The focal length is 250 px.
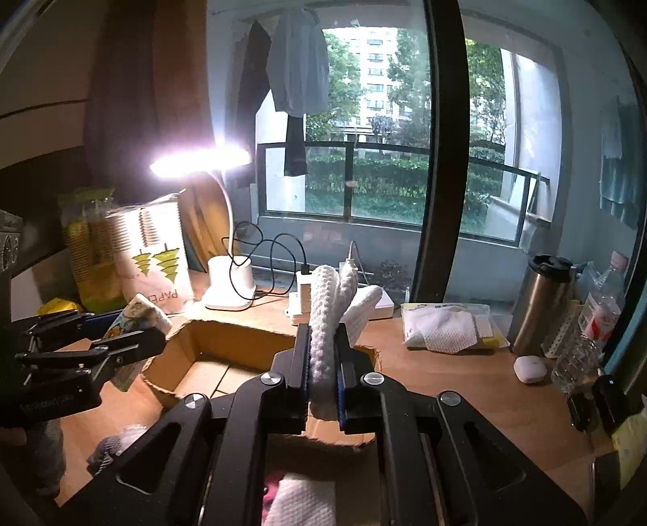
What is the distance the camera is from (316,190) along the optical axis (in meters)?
0.561

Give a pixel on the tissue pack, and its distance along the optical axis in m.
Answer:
[138, 320], 0.130 m

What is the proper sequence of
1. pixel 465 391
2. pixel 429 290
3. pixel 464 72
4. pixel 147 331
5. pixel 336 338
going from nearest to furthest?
1. pixel 336 338
2. pixel 147 331
3. pixel 465 391
4. pixel 464 72
5. pixel 429 290

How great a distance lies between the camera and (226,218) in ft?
1.587

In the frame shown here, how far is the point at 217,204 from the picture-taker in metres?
0.468

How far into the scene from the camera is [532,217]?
4.364 feet

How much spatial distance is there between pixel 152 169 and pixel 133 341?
0.286m

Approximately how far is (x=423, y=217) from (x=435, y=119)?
0.733 ft

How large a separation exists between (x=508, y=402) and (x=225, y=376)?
15.82 inches

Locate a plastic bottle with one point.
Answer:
(590, 328)

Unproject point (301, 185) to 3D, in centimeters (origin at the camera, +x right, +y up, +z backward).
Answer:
(-4.3, 18.5, -56.3)

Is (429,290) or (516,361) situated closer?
(516,361)

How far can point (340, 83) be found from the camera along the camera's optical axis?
0.446 m

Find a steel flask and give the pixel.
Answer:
(542, 300)

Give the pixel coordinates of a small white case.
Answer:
(529, 369)

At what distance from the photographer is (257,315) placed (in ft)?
1.471

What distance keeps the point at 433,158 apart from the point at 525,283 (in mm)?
304

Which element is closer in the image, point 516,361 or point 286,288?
point 516,361

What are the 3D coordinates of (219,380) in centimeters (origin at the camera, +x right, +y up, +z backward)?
(-13.7, -15.7, -29.3)

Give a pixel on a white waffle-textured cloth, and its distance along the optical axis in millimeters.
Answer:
(328, 324), 106 millimeters

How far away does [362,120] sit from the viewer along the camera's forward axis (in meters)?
0.474

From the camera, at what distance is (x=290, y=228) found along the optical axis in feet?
1.970
